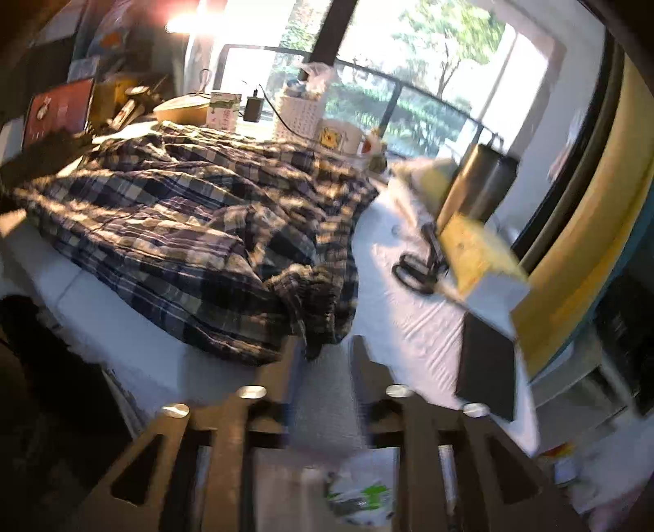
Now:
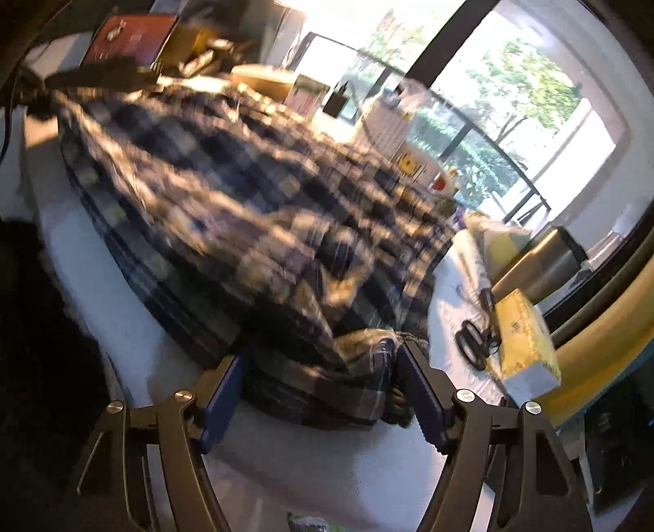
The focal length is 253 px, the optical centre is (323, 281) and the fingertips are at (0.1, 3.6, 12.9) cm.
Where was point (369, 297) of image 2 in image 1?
[281, 251]
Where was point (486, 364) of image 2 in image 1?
[436, 288]
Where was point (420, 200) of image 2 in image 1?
[336, 165]
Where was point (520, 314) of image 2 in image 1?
[463, 235]
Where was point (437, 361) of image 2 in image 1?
[371, 293]
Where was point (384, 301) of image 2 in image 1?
[295, 251]
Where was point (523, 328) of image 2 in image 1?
[468, 246]
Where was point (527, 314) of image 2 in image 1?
[468, 232]
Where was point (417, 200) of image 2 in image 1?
[332, 166]
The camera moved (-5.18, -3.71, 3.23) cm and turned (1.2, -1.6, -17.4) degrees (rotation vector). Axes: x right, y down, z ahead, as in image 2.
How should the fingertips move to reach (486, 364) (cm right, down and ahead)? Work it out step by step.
Match in image 1: (436, 288)
Lens distortion: too large to triangulate
Depth by eye ≈ 21.0 cm
Right of the camera ≈ 16.7 cm
Down from the camera ≈ 8.6 cm
Offset = (right, down, depth) - fingertips = (16.7, 8.6, 21.0) - (0.1, 3.6, 12.9) = (16.6, 5.0, 8.1) cm
Would closing now pinch that exact spot? no
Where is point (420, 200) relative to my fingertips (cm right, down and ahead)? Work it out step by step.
Match in image 1: (336, 165)
Lens distortion: too large to triangulate
Depth by eye ≈ 29.9 cm
Right of the camera ≈ 12.6 cm
Down from the camera ≈ -10.4 cm
Offset = (right, down, depth) - fingertips = (12.6, -10.4, 29.9) - (0.1, 3.6, 12.9) = (12.5, -14.0, 17.0) cm
Would closing now pinch that exact spot? no
